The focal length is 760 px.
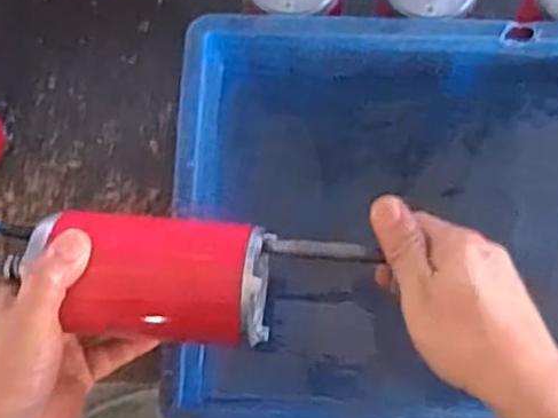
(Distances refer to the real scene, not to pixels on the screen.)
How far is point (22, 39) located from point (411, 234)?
0.471 meters

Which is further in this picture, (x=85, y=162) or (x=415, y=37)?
(x=85, y=162)

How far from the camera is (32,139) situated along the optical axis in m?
0.715

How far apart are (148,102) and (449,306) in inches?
15.92

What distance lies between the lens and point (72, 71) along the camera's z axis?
73.4cm

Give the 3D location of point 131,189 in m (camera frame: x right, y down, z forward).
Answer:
(-0.131, -0.018, 0.695)

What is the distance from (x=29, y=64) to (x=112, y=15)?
0.090m

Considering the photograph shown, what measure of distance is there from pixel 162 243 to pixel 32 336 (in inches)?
3.56

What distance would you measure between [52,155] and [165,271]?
0.283 meters

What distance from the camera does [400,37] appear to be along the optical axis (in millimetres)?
558

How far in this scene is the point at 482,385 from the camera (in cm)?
39.0

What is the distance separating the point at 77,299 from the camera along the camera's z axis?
459 mm

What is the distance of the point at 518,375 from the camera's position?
1.241ft

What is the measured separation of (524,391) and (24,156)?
50.7 cm

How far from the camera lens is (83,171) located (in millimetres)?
705

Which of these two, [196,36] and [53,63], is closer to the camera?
[196,36]

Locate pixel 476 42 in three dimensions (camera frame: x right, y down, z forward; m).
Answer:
(0.147, -0.124, 0.552)

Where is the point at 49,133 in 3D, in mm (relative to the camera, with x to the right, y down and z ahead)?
(-208, -69, 716)

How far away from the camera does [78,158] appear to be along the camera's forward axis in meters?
0.708

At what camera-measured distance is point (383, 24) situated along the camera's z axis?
1.831 feet
